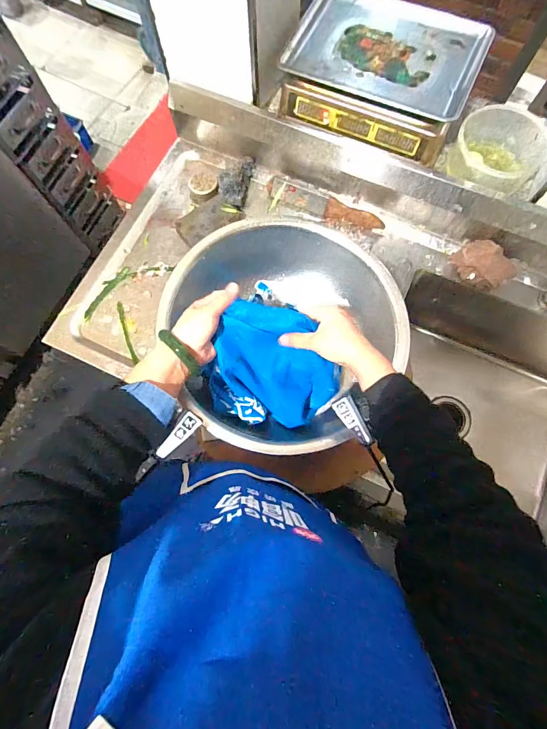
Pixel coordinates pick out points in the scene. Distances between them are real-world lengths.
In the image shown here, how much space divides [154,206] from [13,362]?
36.58 inches

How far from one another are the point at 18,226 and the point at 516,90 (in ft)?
7.38

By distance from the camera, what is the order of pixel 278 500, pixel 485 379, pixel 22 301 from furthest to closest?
1. pixel 22 301
2. pixel 485 379
3. pixel 278 500

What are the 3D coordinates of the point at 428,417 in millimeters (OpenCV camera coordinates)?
(177, 60, 408)

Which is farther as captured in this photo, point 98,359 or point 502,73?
point 502,73

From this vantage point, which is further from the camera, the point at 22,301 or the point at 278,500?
the point at 22,301

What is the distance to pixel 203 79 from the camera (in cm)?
75.9

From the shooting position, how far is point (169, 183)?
2.691ft

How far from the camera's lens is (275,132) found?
0.72 meters

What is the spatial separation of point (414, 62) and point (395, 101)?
83 mm

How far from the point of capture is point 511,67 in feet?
4.09

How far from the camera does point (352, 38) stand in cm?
67.2

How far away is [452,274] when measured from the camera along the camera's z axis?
74.8 cm

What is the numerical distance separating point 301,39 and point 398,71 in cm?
18.9

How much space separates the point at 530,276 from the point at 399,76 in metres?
0.46

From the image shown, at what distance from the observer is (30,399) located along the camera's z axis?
1504 millimetres

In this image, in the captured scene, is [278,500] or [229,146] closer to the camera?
[278,500]

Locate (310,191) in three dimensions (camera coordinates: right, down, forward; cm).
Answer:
(7.8, -36.7, 75.8)

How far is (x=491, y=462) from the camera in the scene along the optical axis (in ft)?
2.97

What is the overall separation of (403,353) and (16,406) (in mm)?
1567

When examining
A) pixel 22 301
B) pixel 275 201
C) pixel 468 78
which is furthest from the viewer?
pixel 22 301

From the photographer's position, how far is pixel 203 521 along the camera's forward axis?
327mm

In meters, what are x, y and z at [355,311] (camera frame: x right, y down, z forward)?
(0.149, -0.097, 0.651)
